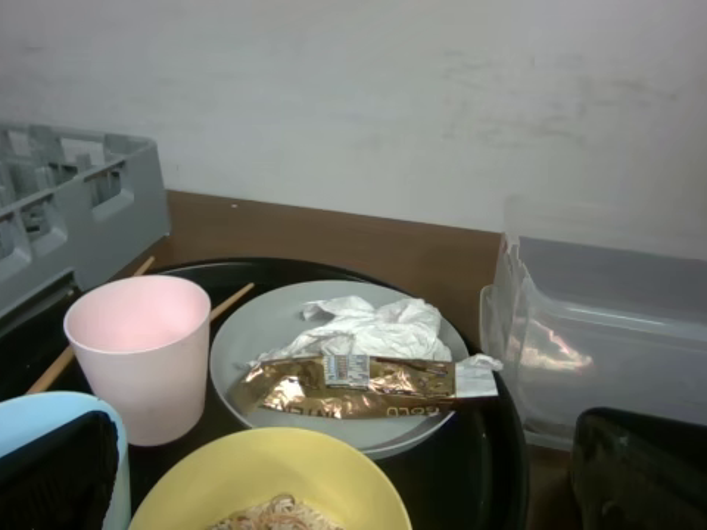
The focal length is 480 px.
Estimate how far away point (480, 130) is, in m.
0.562
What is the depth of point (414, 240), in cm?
58.2
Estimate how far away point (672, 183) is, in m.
0.552
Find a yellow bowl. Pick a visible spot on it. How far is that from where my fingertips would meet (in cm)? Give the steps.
Where the fingertips would meet: pixel (340, 439), depth ≈ 9.5 cm
Yellow bowl: pixel (259, 464), depth ≈ 25.0 cm
Forward = object depth - fingertip depth = 25.0 - 9.5 = 15.5 cm
Right of the fingertips ≈ -4.3 cm
Down from the fingertips ≈ 7.1 cm
Distance = √(forward² + right² + down²) = √(15.5² + (-4.3)² + 7.1²) = 17.6 cm
